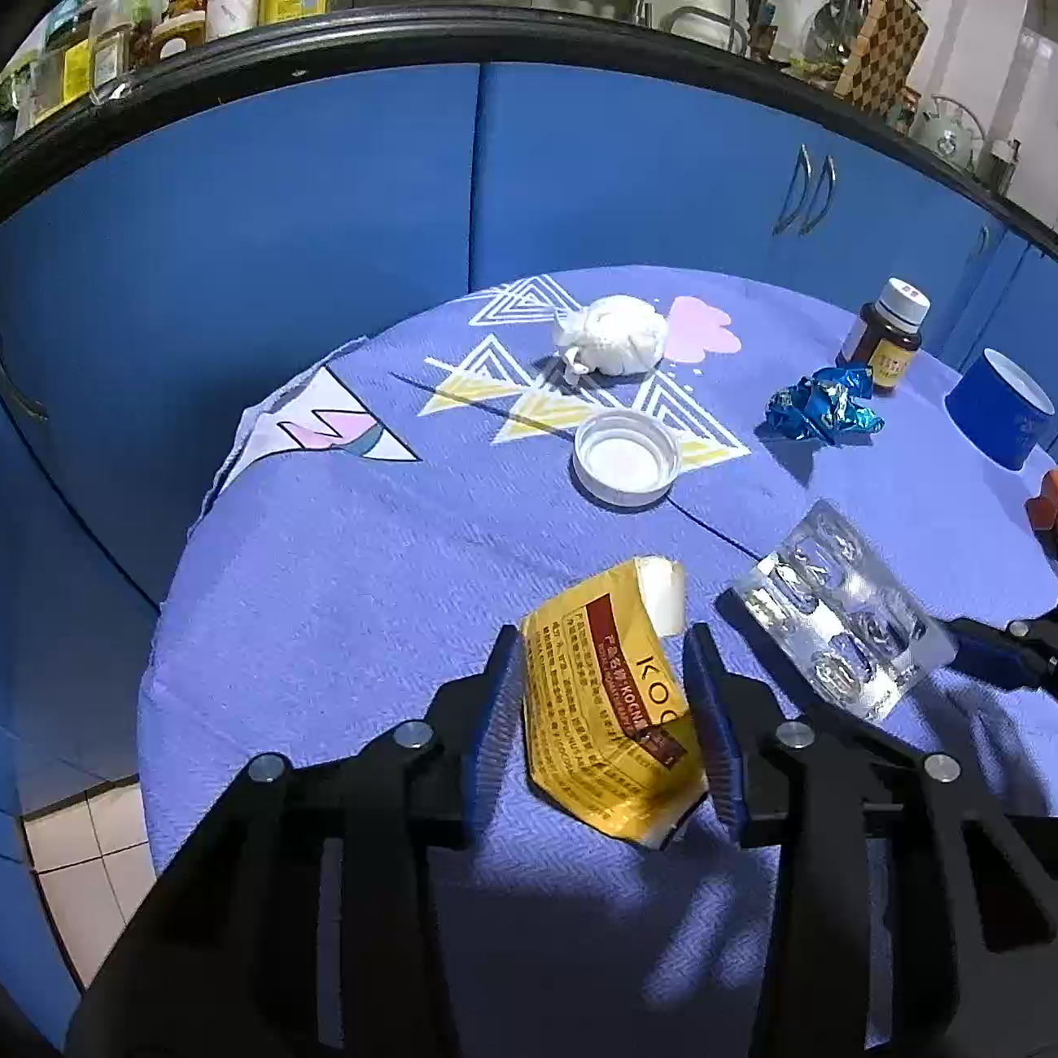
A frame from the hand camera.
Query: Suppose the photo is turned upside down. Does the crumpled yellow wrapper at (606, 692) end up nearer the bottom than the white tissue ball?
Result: No.
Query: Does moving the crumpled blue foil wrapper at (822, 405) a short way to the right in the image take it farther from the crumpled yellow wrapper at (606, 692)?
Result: Yes.
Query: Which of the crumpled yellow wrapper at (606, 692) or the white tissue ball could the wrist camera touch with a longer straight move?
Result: The white tissue ball.
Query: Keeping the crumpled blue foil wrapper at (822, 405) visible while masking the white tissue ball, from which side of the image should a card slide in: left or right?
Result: Left.
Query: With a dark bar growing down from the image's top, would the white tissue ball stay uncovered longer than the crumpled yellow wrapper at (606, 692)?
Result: No.
